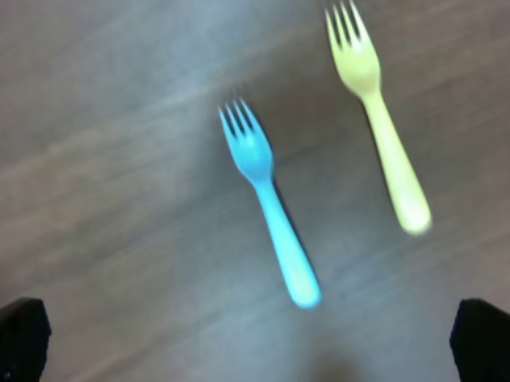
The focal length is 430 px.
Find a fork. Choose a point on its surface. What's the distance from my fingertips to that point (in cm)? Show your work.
Where the fingertips would meet: at (242, 324), depth ≈ 9.5 cm
Fork: at (249, 143), depth ≈ 27.7 cm
Forward = object depth - fingertip depth = 27.7 - 9.5 = 18.2 cm
Right of the fingertips ≈ 0.4 cm
Down from the fingertips ≈ -5.0 cm
Straight-line distance = √(forward² + right² + down²) = √(18.2² + 0.4² + (-5.0)²) = 18.9 cm
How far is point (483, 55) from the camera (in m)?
0.267
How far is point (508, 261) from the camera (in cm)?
30.9
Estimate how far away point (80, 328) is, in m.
0.330
